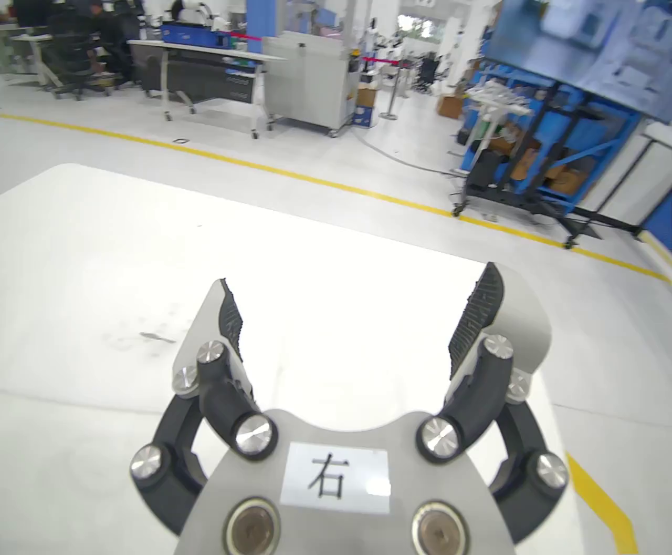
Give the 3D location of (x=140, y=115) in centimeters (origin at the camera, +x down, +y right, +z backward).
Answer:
(-176.1, -237.6, -278.6)

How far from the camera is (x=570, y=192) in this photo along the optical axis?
202.1 cm

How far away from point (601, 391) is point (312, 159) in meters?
2.576

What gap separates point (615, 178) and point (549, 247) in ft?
3.089

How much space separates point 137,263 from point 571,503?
606 mm

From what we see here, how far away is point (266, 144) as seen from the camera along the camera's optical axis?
2.568 meters

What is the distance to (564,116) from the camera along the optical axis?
64.89 inches

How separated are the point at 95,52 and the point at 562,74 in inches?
199.82

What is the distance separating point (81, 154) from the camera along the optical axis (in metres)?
2.061

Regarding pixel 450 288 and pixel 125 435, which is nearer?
pixel 125 435

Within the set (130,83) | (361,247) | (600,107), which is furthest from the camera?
(130,83)

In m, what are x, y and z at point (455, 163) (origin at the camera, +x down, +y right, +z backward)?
(-1.150, 1.321, -2.852)

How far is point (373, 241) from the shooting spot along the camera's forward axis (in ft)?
1.538

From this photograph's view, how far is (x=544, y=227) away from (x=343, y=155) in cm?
192.5

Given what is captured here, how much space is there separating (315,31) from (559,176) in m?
2.963

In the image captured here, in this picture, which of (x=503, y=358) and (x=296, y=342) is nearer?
(x=503, y=358)

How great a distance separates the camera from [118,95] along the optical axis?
128.78 inches

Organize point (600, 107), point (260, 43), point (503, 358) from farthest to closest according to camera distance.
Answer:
point (260, 43), point (600, 107), point (503, 358)

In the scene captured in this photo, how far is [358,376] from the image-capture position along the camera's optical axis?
0.289 metres

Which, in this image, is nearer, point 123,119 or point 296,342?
point 296,342

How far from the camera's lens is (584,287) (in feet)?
5.017

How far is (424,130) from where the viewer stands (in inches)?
144.58

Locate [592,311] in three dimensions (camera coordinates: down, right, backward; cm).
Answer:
(27.8, 147.4, -138.9)
